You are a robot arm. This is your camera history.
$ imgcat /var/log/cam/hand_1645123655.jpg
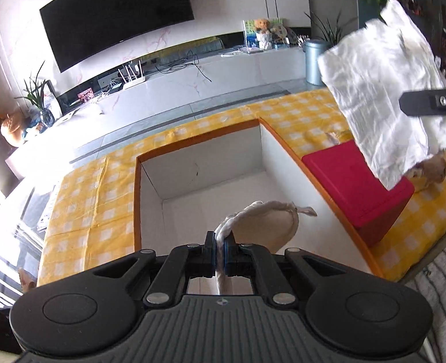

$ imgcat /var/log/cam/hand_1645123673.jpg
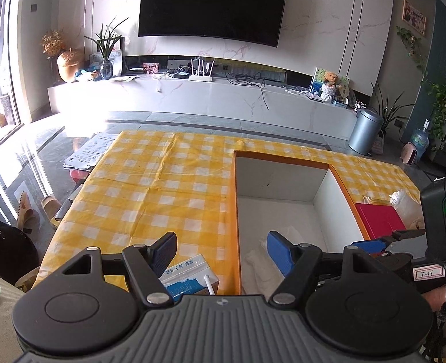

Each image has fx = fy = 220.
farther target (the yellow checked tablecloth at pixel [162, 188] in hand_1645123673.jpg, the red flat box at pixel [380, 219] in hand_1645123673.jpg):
The yellow checked tablecloth.
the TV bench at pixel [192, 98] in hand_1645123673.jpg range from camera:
159 cm.
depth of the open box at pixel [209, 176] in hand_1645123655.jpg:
36 cm.
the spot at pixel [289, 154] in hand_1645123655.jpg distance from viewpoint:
25 cm.
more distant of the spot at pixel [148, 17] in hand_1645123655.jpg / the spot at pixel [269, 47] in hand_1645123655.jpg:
The spot at pixel [269, 47] in hand_1645123655.jpg.
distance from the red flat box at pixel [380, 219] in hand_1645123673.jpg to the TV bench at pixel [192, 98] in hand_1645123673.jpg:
157 cm.
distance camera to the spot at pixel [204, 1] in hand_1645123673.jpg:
120 cm.
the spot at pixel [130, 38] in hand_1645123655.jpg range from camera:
129 cm.
